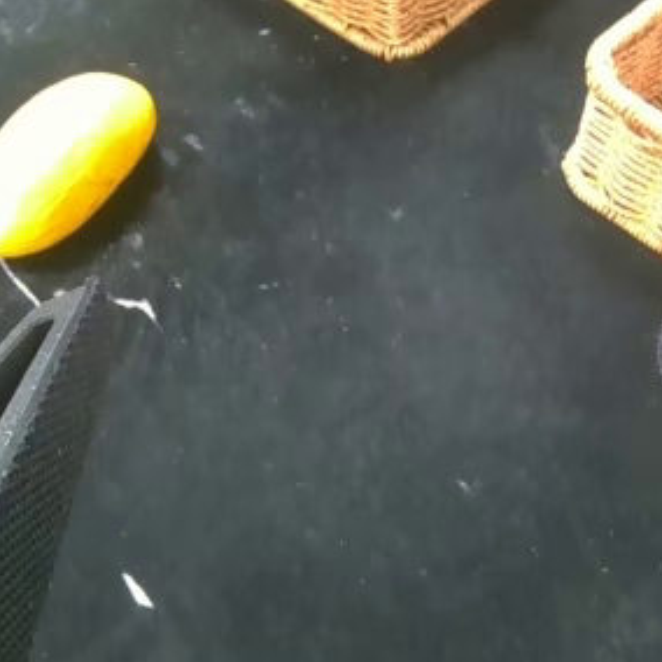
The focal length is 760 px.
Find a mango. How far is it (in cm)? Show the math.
Pixel: (50, 162)
Opposite edges: (5, 122), (94, 211)
Apparent span = √((94 − 5)² + (211 − 122)²) = 126 px
Actual span ≈ 6.1 cm
Distance = focal length × actual span / apparent span = 760 × 6.1 / 126 = 36.8 cm
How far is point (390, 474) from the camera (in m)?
0.31
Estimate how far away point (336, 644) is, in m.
0.28
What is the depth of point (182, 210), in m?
0.39
